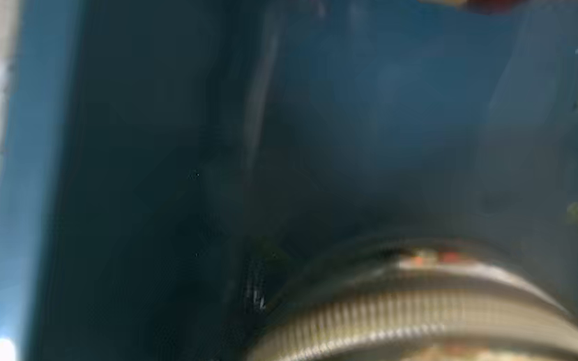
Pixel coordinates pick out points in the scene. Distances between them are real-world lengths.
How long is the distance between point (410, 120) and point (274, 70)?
3.4 cm

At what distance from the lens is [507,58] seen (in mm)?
115

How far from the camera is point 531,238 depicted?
12.0cm

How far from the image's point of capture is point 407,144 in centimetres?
11.8

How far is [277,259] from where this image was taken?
122 mm

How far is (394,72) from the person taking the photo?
11.6 cm

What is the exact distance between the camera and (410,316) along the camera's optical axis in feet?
0.218

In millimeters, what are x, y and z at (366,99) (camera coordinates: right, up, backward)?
(20, 18, -117)

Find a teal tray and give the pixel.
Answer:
[100, 173]

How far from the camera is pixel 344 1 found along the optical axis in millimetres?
114

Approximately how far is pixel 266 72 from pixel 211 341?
6.2 centimetres

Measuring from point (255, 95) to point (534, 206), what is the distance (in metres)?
0.078

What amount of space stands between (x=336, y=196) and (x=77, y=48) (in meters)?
0.072

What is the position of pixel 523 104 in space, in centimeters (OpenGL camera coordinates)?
(6.2, 2.0, -11.6)

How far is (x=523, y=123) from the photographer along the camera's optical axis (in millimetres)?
117
